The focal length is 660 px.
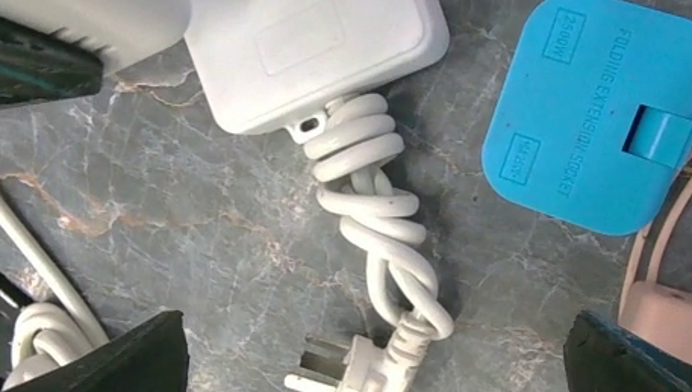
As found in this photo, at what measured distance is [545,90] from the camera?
0.195 metres

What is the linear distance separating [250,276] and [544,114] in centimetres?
12.8

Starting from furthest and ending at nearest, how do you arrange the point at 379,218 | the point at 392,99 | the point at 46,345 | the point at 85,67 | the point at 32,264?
the point at 32,264, the point at 46,345, the point at 392,99, the point at 379,218, the point at 85,67

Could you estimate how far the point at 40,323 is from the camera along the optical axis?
0.913 ft

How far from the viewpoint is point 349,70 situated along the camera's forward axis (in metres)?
0.201

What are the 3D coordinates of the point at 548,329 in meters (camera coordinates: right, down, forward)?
(0.070, 0.046, 0.219)

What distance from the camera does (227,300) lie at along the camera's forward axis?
263 millimetres

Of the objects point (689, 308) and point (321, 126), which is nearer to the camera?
point (689, 308)

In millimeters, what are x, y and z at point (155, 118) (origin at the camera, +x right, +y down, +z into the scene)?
(-74, -30, 264)

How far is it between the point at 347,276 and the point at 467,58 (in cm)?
8.8

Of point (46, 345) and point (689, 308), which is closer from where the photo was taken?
point (689, 308)

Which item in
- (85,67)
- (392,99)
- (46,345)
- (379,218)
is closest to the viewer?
(85,67)

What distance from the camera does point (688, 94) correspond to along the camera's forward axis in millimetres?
182

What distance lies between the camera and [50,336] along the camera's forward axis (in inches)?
10.64

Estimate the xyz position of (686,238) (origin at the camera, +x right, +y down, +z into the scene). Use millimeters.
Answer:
(108, 13, 200)

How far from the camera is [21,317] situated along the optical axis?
29.2cm

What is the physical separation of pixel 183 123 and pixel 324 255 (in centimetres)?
7.5

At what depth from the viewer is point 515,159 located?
200 mm

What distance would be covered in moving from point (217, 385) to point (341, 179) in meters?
0.113

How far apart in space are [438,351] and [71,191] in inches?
6.59

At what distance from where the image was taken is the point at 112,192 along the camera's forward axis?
10.87 inches

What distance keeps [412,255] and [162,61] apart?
0.126 m
